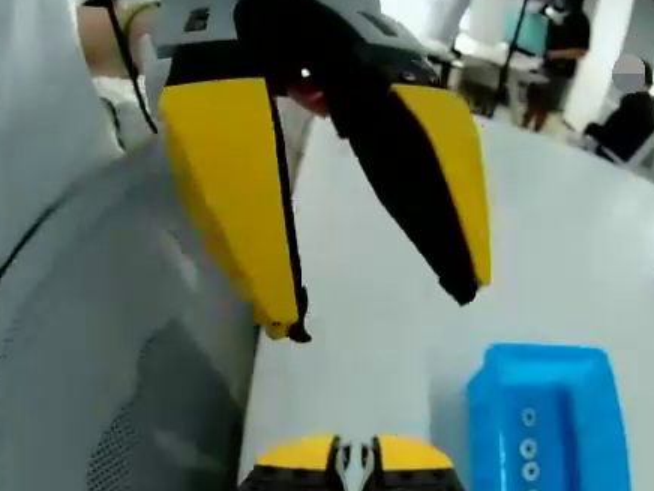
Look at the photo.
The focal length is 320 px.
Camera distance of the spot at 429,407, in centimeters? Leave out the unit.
20.1
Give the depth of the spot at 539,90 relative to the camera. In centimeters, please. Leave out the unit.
168.3
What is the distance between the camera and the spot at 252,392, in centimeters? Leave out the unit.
20.8
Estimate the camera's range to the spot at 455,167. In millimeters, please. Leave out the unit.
81
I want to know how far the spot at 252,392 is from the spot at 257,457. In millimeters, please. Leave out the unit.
48
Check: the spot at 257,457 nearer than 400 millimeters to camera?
Yes.
